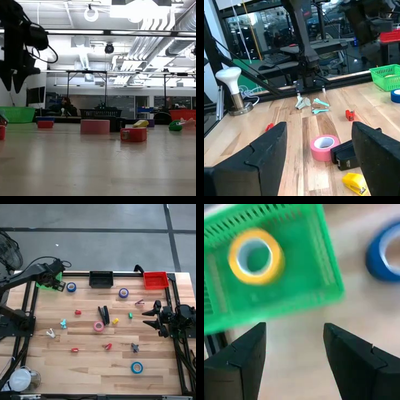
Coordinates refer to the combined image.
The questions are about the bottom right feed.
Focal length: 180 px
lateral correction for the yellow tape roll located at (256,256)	left
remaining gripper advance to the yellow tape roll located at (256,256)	12.9 centimeters
